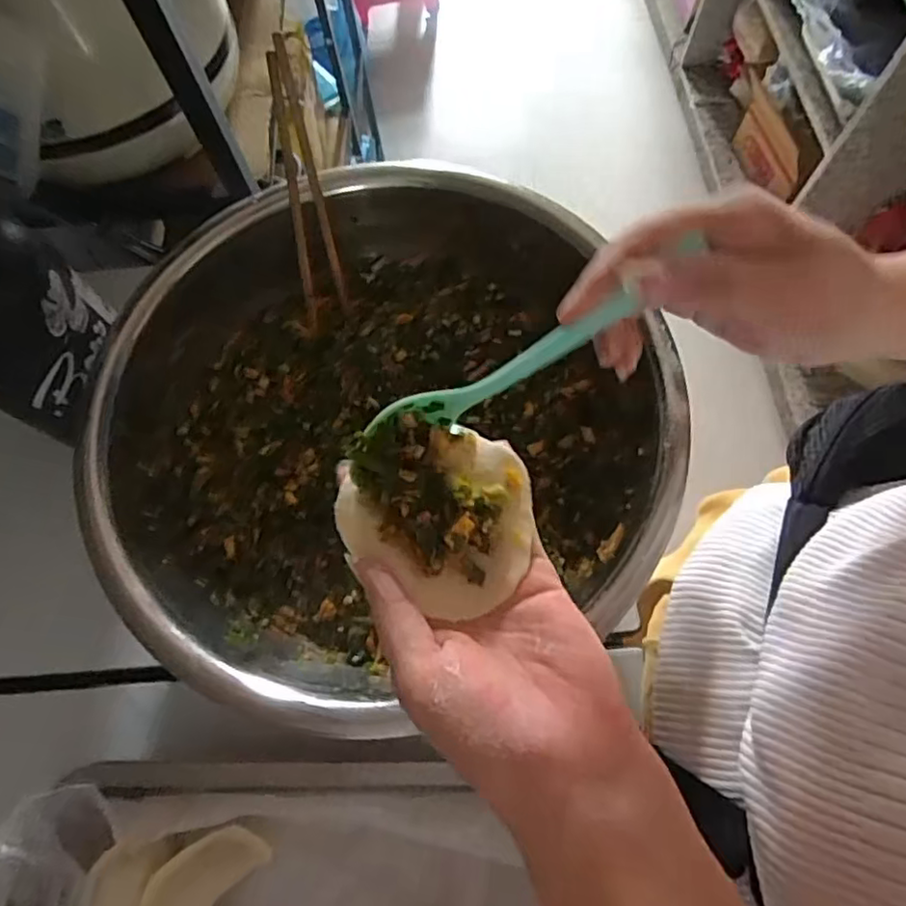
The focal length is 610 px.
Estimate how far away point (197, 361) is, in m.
0.357
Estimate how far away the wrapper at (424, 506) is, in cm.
26.9
